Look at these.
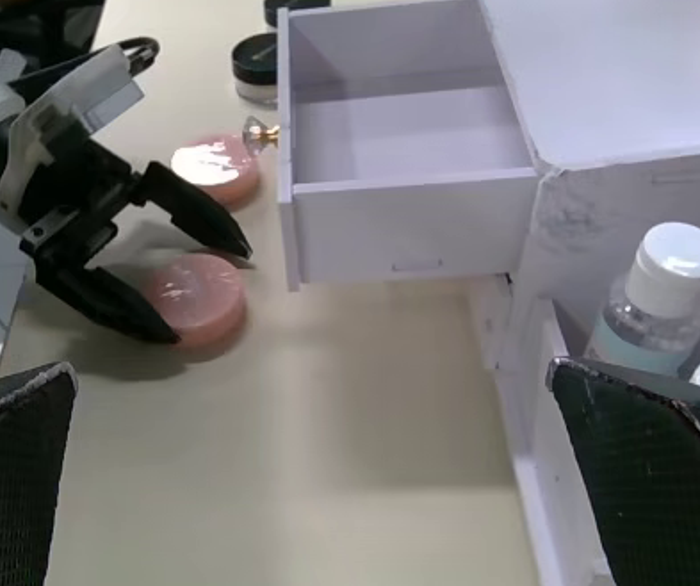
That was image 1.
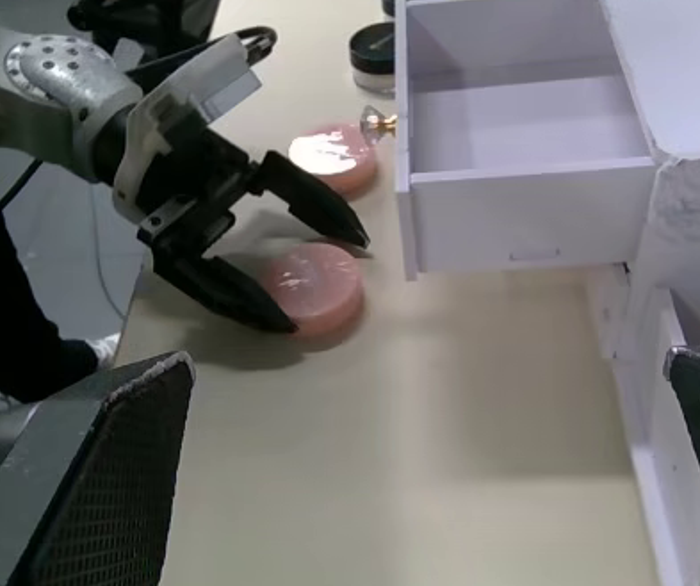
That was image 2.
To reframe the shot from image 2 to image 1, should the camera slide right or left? right
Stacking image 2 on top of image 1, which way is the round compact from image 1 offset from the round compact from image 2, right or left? left
